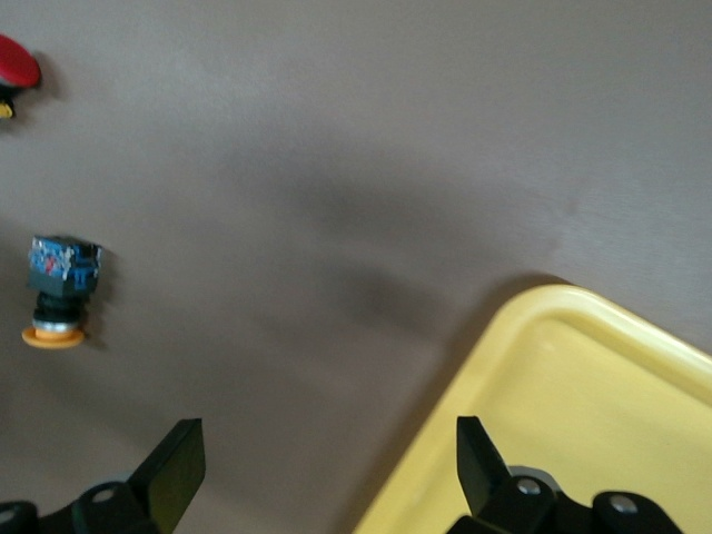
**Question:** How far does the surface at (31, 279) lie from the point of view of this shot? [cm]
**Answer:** 31.2

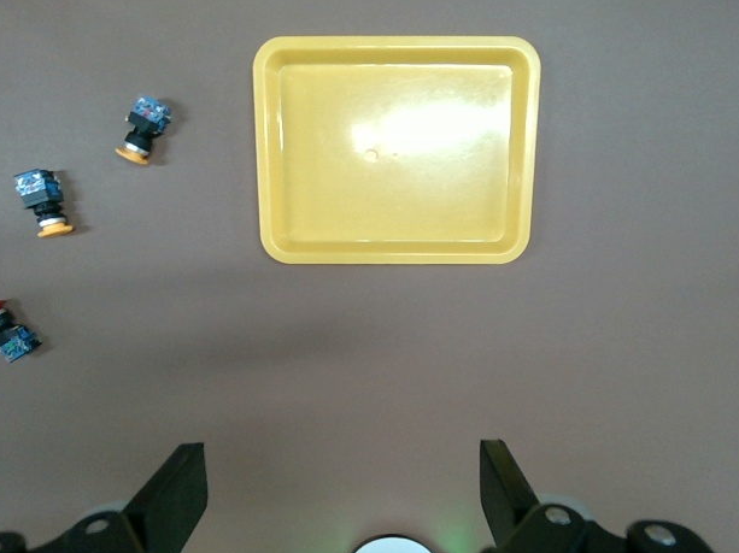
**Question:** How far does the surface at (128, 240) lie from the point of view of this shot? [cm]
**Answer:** 61.2

